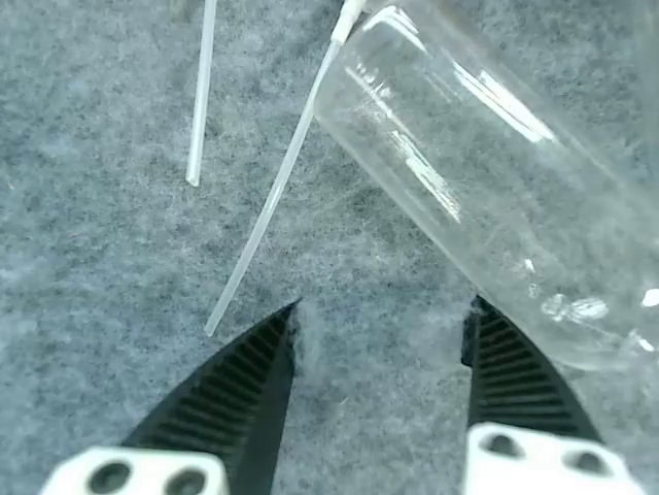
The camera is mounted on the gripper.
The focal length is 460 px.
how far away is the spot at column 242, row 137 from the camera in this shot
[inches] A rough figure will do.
5 in
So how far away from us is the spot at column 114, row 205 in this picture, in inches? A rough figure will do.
6 in
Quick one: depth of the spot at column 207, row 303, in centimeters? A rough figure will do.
14 cm
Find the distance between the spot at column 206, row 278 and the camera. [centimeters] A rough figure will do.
14 cm
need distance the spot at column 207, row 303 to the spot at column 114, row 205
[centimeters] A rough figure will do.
4 cm
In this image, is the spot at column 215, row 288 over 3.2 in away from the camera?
yes
